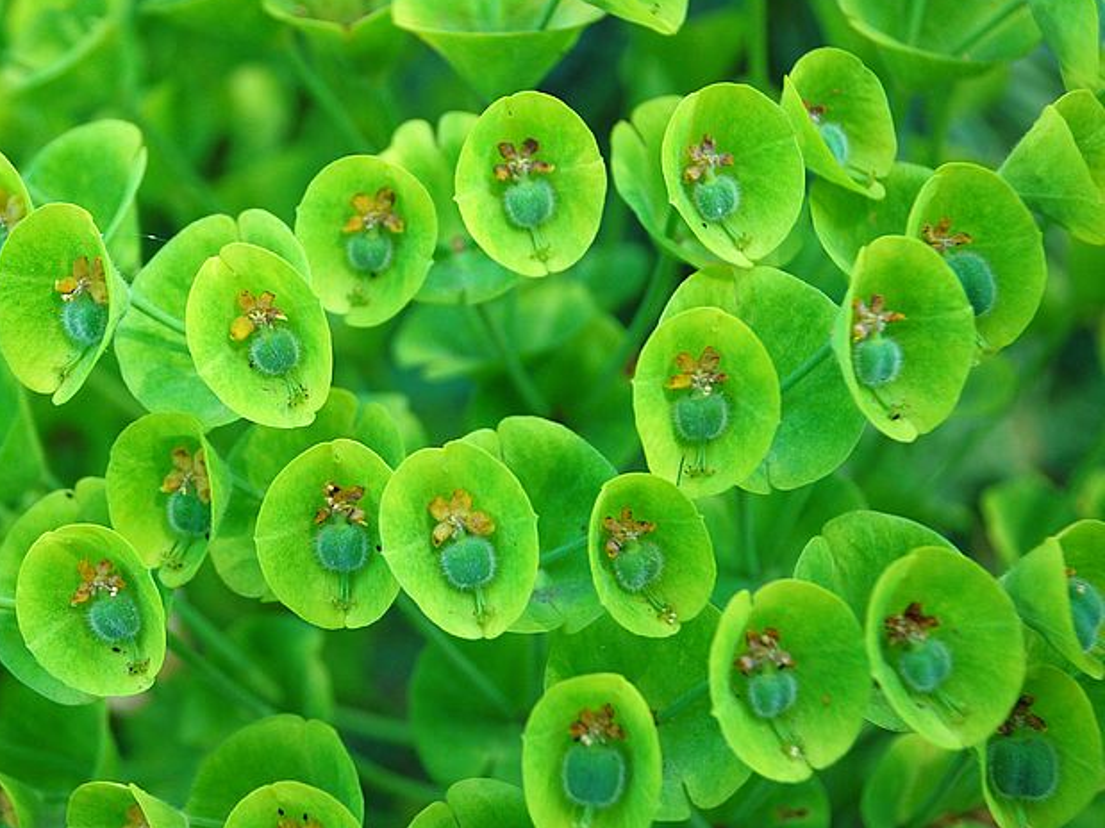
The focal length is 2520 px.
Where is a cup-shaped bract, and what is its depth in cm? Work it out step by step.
Location: (793, 363)
Edges: (745, 270), (830, 473)
Size in pixels = √((830 − 745)² + (473 − 270)²) = 220 px
Physical size ≈ 2.4 cm
Distance from the camera = focal length × physical size / size in pixels = 2520 × 2.4 / 220 = 27.5 cm
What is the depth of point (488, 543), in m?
0.27
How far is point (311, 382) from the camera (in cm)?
26.9
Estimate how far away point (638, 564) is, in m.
0.27
